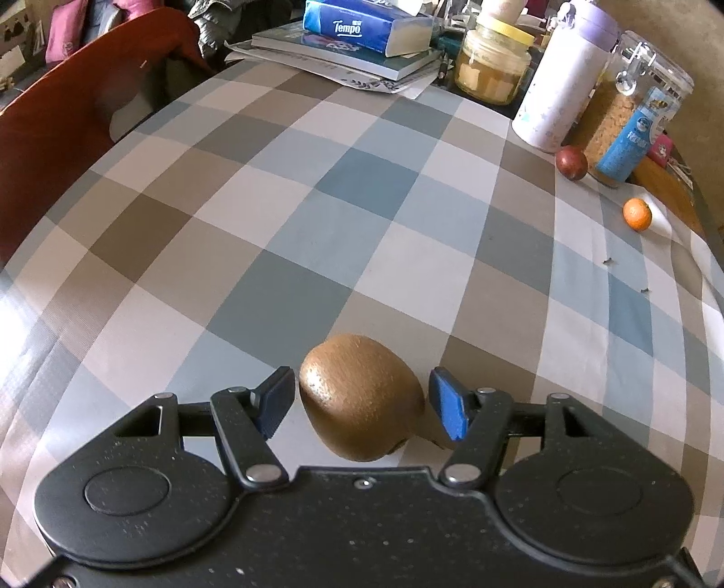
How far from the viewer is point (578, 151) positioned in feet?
0.95

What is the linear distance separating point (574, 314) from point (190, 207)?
0.989 ft

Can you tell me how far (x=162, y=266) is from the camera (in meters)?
0.20

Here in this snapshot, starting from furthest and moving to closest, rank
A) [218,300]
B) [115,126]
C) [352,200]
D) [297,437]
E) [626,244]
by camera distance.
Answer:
[115,126]
[626,244]
[352,200]
[218,300]
[297,437]

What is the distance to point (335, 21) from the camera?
0.35 meters

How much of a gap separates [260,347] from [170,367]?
0.06 m

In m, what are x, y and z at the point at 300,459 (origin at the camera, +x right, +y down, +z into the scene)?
(-0.033, 0.083, 0.154)

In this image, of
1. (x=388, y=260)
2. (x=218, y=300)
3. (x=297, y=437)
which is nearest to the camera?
(x=297, y=437)

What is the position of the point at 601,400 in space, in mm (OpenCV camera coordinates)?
(169, 75, 190)

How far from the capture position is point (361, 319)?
19.7 cm

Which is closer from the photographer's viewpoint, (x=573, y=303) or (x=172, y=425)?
(x=172, y=425)

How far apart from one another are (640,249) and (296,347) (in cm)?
36.9

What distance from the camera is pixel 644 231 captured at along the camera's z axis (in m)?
0.30

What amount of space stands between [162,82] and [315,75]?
21.9cm

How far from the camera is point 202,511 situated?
4.5 centimetres

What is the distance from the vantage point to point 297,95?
31.6 centimetres

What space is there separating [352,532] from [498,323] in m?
0.19

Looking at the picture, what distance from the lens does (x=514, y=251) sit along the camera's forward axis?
243 mm

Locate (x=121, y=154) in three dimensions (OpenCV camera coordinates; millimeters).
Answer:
(-240, -138, 247)

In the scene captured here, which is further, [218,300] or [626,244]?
[626,244]

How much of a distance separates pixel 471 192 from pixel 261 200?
0.17 metres

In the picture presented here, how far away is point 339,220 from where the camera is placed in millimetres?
233

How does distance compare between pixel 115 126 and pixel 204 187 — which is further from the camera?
pixel 115 126
